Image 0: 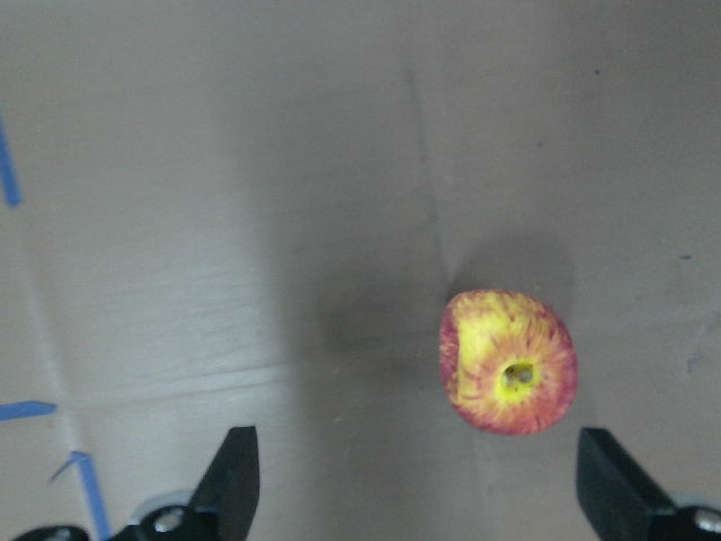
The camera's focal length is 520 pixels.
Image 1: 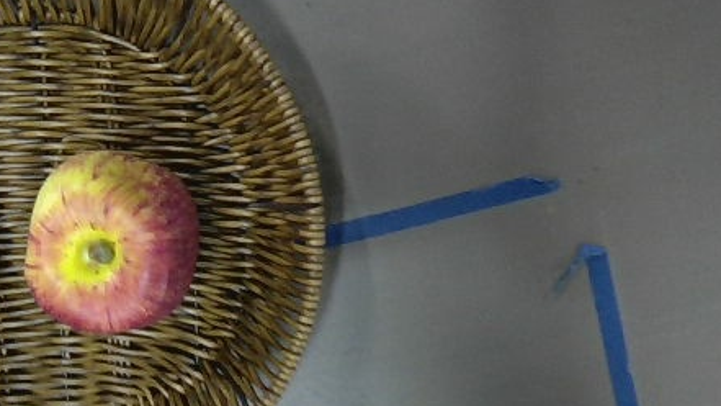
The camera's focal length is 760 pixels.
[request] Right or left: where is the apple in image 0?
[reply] Right
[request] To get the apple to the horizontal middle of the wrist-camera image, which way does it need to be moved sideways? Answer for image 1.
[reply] Right
